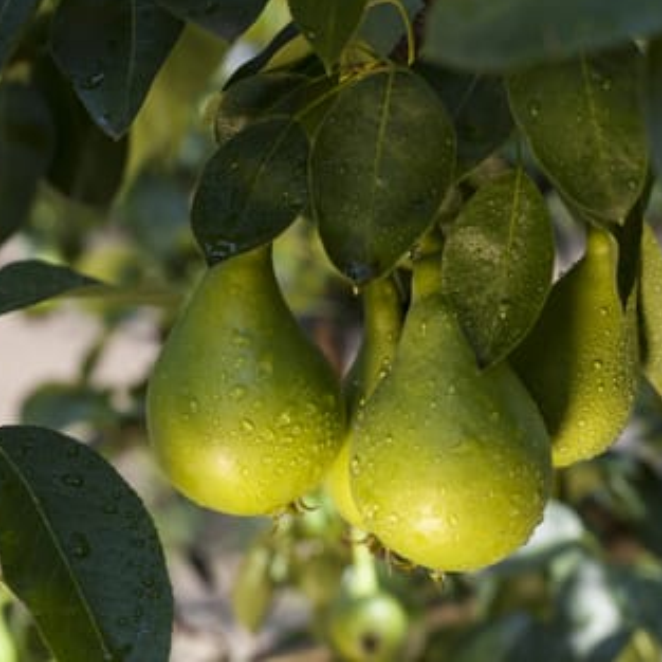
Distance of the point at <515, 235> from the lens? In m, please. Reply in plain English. About 0.789 meters from the camera.
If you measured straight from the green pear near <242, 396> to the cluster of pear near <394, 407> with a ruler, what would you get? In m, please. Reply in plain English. It's about 0.052 meters.
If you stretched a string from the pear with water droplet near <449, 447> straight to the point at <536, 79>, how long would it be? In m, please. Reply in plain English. About 0.116 meters.
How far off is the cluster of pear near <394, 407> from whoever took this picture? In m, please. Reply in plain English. About 0.785 meters from the camera.
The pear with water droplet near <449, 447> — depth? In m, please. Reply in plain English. Estimated at 0.770 meters.
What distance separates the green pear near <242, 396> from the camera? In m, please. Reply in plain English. It's 0.807 meters away.
